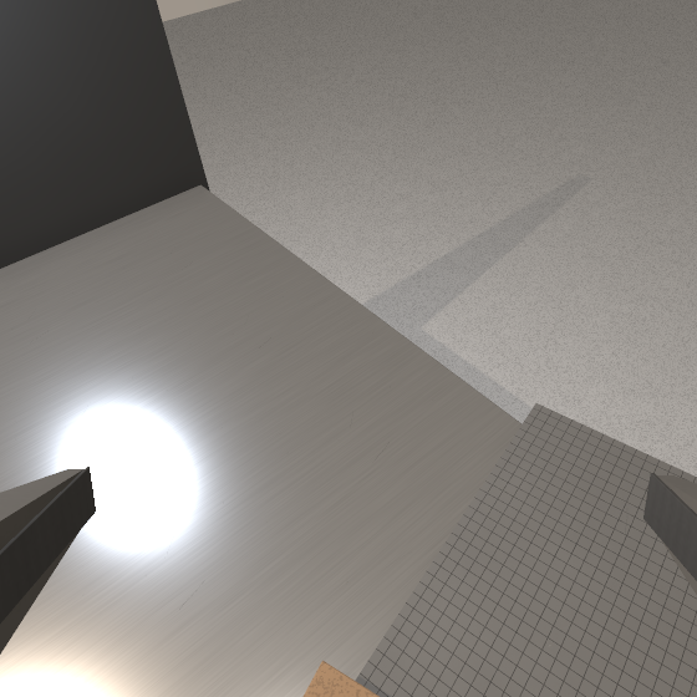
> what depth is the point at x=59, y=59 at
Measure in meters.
About 0.63 m.
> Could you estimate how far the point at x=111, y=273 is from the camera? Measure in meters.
About 0.69 m.
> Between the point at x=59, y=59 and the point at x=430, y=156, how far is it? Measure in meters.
About 1.91 m.
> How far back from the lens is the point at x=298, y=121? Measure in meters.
About 2.69 m.
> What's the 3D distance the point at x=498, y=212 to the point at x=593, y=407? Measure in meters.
About 0.91 m.
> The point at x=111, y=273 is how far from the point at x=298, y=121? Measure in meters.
About 2.25 m.
